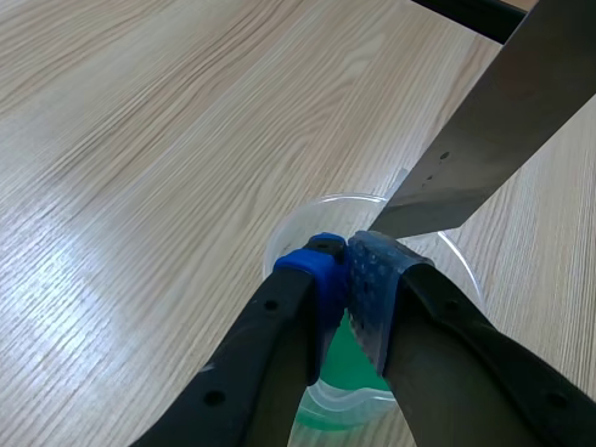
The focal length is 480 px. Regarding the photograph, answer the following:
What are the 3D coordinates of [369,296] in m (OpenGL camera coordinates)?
(0.017, -0.018, -0.116)

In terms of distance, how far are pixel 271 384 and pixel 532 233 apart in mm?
332

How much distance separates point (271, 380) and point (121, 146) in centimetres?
28.3

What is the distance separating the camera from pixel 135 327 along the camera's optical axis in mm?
253

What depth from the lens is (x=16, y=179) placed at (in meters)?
0.292

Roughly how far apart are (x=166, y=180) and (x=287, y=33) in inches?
8.09

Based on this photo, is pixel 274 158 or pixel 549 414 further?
pixel 274 158

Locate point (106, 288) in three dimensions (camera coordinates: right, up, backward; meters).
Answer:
(-0.105, -0.036, -0.263)

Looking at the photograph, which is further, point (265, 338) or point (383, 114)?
point (383, 114)

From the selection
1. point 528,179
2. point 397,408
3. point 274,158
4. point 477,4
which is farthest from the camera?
point 477,4

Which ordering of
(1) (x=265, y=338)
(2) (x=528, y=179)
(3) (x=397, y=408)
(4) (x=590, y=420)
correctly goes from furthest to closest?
(2) (x=528, y=179), (3) (x=397, y=408), (1) (x=265, y=338), (4) (x=590, y=420)

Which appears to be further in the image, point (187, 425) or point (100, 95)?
point (100, 95)

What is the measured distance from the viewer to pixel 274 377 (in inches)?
3.02

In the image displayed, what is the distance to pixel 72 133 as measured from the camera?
32.1 centimetres

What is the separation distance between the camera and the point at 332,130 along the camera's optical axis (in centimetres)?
37.5

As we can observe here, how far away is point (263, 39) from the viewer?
425 mm

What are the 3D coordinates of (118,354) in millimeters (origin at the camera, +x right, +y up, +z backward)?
(-91, -67, -244)

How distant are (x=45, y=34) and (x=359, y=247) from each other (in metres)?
0.360

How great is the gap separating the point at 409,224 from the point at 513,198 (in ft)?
0.793

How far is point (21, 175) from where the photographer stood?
29.4 centimetres

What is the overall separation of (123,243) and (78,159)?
0.232 feet

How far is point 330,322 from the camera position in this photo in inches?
4.62

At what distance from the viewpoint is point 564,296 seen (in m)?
0.325
